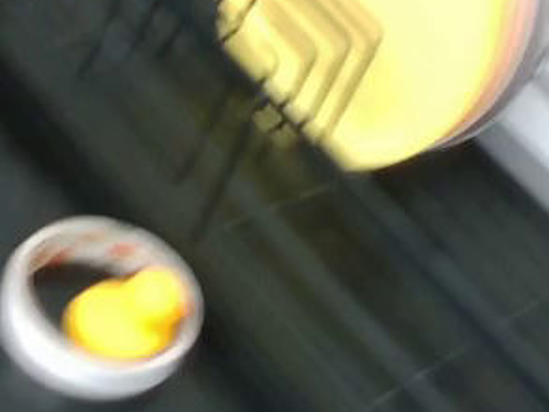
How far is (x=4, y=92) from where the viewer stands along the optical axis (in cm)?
64.0

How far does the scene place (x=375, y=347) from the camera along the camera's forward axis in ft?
1.999

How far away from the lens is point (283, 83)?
0.708m

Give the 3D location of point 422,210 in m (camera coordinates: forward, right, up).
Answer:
(0.716, 0.093, -0.003)

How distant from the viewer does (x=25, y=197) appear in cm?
59.4

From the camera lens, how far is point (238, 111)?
2.293 feet

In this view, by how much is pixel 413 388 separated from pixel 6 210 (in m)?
0.231

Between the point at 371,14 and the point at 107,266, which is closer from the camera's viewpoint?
the point at 107,266

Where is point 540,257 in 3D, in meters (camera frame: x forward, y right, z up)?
(0.736, 0.172, -0.033)

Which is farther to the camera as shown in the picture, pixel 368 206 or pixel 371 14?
pixel 371 14

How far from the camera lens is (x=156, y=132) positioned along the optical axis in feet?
2.137

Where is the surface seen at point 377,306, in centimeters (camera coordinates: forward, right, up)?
(63.4, 5.8, -5.6)

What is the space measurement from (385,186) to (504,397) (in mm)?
159

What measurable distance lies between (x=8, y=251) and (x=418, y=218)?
26.5 cm

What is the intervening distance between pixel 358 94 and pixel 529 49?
112mm

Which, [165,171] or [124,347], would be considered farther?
[165,171]

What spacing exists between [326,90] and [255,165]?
68 millimetres

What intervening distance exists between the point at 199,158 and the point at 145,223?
0.226ft

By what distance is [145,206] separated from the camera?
0.602 metres

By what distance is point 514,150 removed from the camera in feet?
2.619

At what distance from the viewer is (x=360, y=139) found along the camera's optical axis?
701 millimetres
